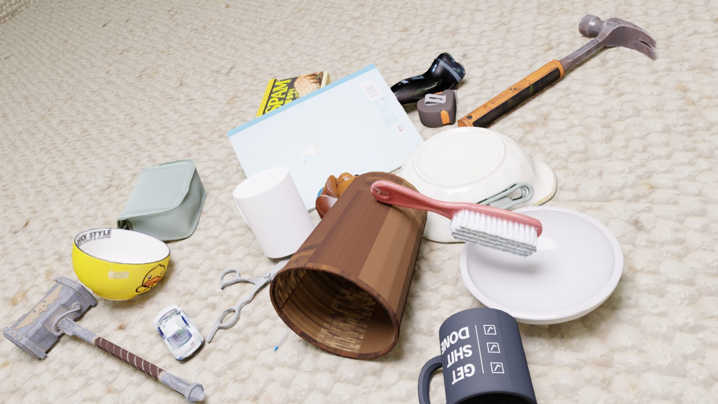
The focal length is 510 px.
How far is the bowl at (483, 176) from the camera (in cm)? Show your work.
Edges: (424, 235), (555, 175)
Actual size ~ 18.0 cm
Size in pixels = sqrt((555 - 424)**2 + (235 - 175)**2) = 144 px
Distance = focal length * actual size / size in pixels = 510 * 18.0 / 144 = 63.8 cm
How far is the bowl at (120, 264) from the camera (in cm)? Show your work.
Edges: (72, 262), (169, 262)
Actual size ~ 12.7 cm
Size in pixels = 169 - 72 = 97 px
Distance = focal length * actual size / size in pixels = 510 * 12.7 / 97 = 66.8 cm
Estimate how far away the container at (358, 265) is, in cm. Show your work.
Edges: (413, 187), (295, 332)
Actual size ~ 19.9 cm
Size in pixels = sqrt((413 - 295)**2 + (332 - 187)**2) = 187 px
Distance = focal length * actual size / size in pixels = 510 * 19.9 / 187 = 54.3 cm
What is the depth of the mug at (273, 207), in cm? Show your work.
Edges: (255, 174), (294, 252)
Actual size ~ 11.3 cm
Size in pixels = sqrt((294 - 255)**2 + (252 - 174)**2) = 87 px
Distance = focal length * actual size / size in pixels = 510 * 11.3 / 87 = 66.2 cm
